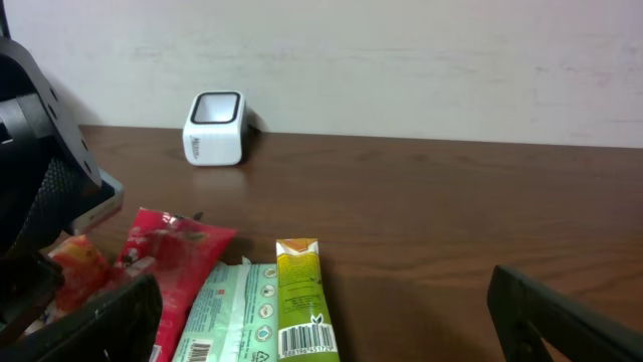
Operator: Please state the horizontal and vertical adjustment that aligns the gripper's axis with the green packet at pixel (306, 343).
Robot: 7 millimetres left, 102 millimetres down
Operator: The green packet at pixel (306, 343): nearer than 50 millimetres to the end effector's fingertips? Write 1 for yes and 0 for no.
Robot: 0
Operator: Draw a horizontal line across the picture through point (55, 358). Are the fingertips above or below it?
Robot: above
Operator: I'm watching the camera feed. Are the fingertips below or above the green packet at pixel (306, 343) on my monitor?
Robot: above
